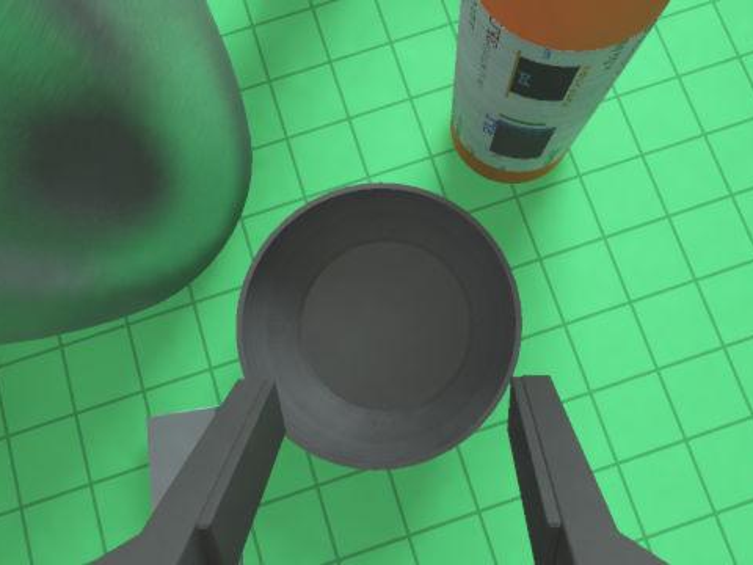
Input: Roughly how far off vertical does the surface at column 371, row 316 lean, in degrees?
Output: 90°
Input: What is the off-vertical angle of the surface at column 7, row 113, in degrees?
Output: 0°
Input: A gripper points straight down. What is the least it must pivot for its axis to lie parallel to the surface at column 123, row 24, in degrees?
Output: 1°
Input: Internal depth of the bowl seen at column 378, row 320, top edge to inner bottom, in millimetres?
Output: 28 mm
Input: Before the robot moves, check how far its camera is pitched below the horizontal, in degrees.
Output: 79°
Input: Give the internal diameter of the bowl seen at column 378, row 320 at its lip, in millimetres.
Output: 100 mm
